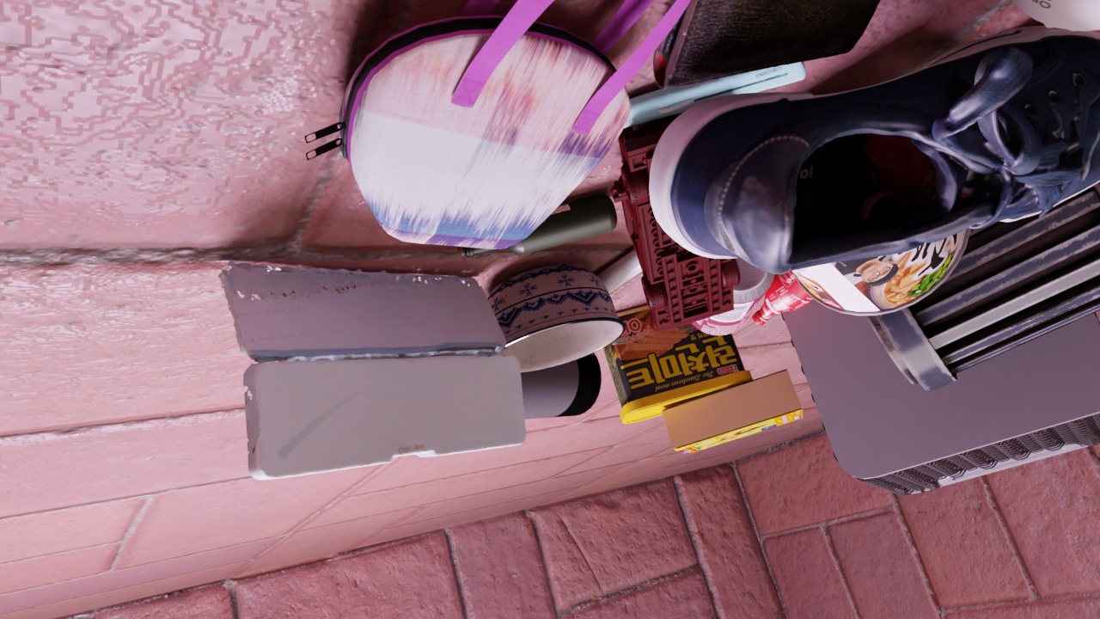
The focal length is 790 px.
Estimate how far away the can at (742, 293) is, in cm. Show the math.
Opposite edges: (757, 268), (710, 335)
Actual size ≈ 7.2 cm
Size in pixels = sqrt((757 - 710)^2 + (335 - 268)^2) = 82 px
Distance = focal length * actual size / size in pixels = 790 * 7.2 / 82 = 69.4 cm
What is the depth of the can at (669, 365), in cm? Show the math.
Opposite edges: (612, 377), (732, 337)
Actual size ≈ 12.9 cm
Size in pixels = sqrt((732 - 612)^2 + (377 - 337)^2) = 126 px
Distance = focal length * actual size / size in pixels = 790 * 12.9 / 126 = 80.9 cm
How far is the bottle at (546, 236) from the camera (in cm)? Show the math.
Opposite edges: (463, 253), (615, 209)
Actual size ≈ 10.4 cm
Size in pixels = sqrt((615 - 463)^2 + (253 - 209)^2) = 158 px
Distance = focal length * actual size / size in pixels = 790 * 10.4 / 158 = 52.0 cm
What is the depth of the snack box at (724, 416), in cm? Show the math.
Opposite edges: (669, 434), (797, 393)
Actual size ≈ 13.5 cm
Size in pixels = sqrt((797 - 669)^2 + (434 - 393)^2) = 134 px
Distance = focal length * actual size / size in pixels = 790 * 13.5 / 134 = 79.6 cm
